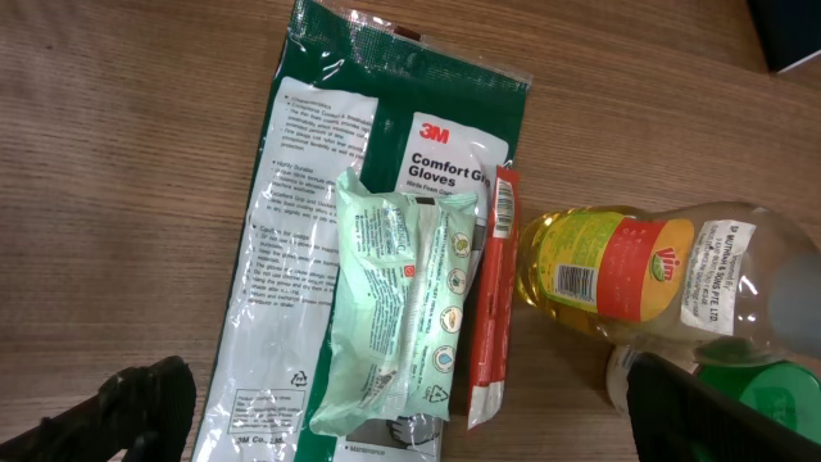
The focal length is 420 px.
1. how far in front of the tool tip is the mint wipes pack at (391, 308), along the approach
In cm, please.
8.8
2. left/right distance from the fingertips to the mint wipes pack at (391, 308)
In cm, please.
left by 0.9
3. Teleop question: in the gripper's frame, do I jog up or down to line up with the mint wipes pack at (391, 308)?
down
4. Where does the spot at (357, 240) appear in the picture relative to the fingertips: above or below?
above
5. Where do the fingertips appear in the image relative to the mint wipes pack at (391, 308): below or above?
below
